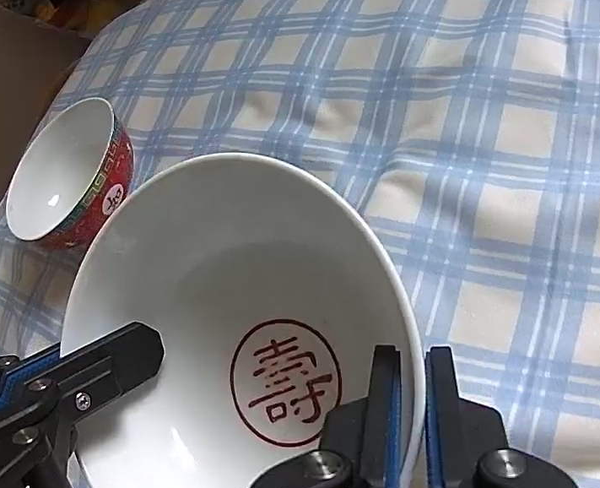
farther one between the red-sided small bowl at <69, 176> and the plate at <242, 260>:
the red-sided small bowl
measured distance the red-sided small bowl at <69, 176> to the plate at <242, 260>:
26.5 centimetres
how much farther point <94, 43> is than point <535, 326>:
31.7 centimetres
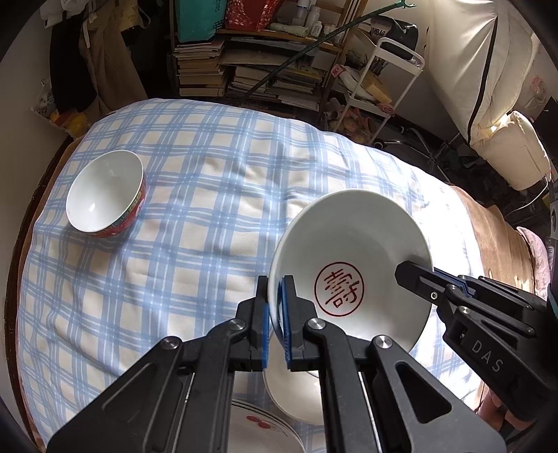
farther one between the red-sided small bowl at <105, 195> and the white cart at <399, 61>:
the white cart
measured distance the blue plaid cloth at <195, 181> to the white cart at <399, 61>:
70.8 centimetres
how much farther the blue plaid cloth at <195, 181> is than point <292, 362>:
18.7 centimetres
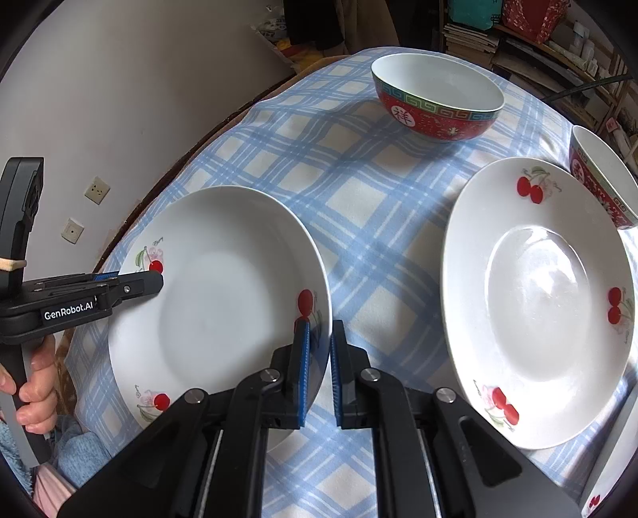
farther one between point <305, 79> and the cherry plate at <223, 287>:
point <305, 79>
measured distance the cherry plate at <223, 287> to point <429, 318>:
13.2 centimetres
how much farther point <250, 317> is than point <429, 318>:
2.7 centimetres
